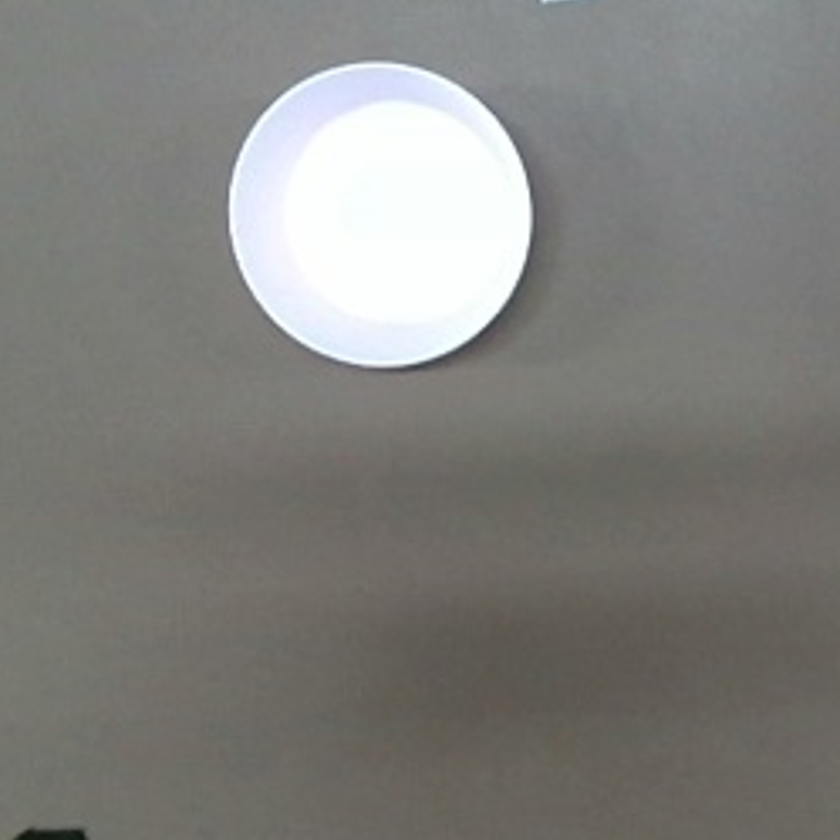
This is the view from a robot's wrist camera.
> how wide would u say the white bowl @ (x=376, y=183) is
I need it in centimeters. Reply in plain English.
Somewhere near 12.2 centimeters.
